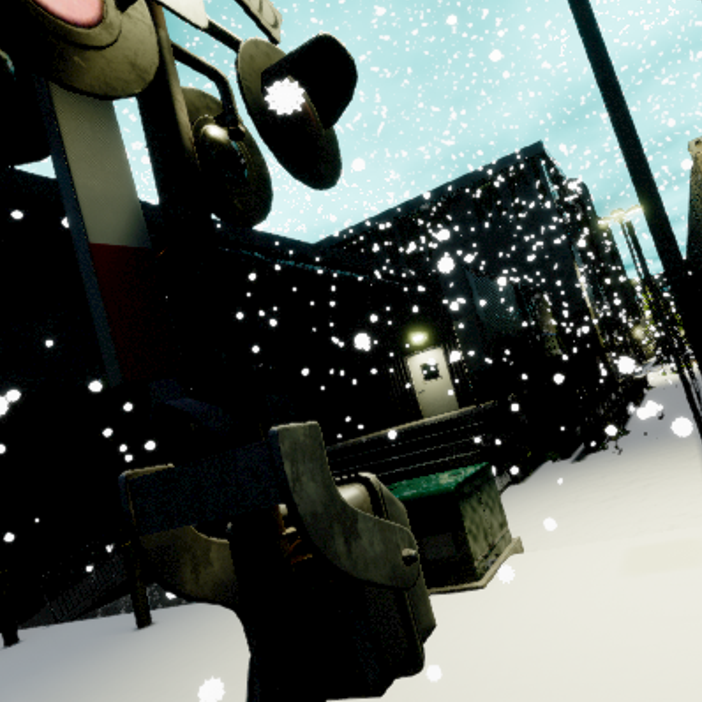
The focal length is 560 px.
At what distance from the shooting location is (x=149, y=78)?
1952mm

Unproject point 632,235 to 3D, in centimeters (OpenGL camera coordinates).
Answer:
(261, 108, -491)

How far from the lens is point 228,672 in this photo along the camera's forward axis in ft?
18.6

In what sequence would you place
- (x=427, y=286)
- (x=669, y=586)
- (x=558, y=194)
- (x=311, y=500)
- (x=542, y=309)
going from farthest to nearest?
(x=558, y=194) → (x=542, y=309) → (x=427, y=286) → (x=669, y=586) → (x=311, y=500)

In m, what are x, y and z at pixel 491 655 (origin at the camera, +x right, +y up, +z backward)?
(1.07, -2.26, -4.25)

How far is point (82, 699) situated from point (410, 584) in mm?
5735

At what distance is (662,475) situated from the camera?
28.3 feet

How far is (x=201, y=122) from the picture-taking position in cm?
290

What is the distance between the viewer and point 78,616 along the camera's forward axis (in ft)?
36.6

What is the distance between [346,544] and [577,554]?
15.8 ft

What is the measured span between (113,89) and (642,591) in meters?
4.93

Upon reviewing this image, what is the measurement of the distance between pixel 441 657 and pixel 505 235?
34.1m

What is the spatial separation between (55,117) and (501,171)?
36.4 meters

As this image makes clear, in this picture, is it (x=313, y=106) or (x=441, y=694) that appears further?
(x=441, y=694)

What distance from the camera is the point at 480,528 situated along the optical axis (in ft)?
20.4

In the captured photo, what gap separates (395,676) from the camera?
6.89 ft

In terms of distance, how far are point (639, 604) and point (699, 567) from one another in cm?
77

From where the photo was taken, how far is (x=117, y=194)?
1.99 meters

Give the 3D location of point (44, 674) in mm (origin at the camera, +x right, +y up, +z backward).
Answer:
(-3755, -4012, -7742)

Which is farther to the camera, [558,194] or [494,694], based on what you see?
[558,194]

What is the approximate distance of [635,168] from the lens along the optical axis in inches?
194

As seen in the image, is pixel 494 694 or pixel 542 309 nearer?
pixel 494 694

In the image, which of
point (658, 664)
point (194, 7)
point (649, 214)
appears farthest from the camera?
point (649, 214)
